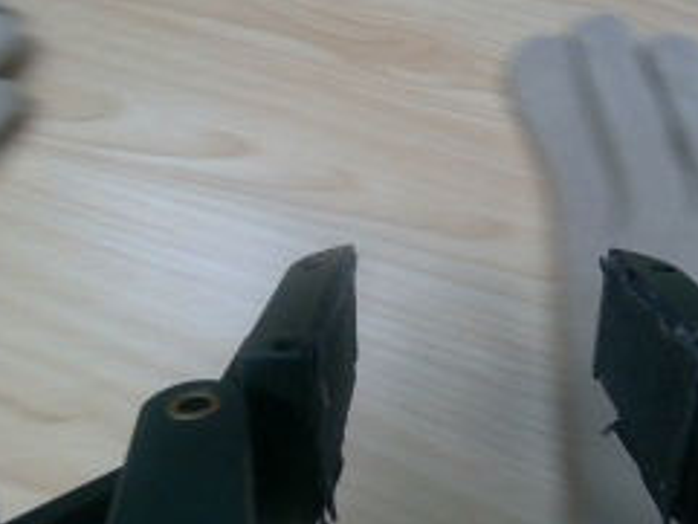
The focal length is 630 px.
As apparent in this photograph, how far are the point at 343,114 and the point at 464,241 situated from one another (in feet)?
0.21

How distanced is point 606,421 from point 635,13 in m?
0.16

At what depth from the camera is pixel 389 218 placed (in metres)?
0.19

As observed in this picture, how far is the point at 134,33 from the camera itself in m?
0.24

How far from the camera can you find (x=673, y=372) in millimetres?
72

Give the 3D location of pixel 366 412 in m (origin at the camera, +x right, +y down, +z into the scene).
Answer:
(0.005, 0.038, 0.159)

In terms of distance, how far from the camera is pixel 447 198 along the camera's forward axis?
0.19 m

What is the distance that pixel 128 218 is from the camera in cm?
19.6

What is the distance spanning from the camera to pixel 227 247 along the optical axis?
0.19 meters

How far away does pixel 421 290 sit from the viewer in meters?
0.18

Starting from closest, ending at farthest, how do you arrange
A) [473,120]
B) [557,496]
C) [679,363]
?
[679,363]
[557,496]
[473,120]

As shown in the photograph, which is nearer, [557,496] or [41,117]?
[557,496]

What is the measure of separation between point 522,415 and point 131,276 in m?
0.12

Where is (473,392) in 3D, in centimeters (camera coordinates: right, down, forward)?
(3.2, 3.4, 16.0)

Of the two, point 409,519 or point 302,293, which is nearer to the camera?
point 302,293

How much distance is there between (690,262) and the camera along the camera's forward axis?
0.15 meters

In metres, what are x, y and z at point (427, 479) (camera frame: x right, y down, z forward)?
(0.019, 0.052, 0.150)

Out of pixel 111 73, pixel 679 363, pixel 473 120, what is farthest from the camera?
pixel 111 73

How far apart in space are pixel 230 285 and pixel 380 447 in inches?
2.46

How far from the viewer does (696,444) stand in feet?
0.22

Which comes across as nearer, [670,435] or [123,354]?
[670,435]

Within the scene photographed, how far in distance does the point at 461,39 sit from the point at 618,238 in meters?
0.10

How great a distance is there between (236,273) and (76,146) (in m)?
0.07
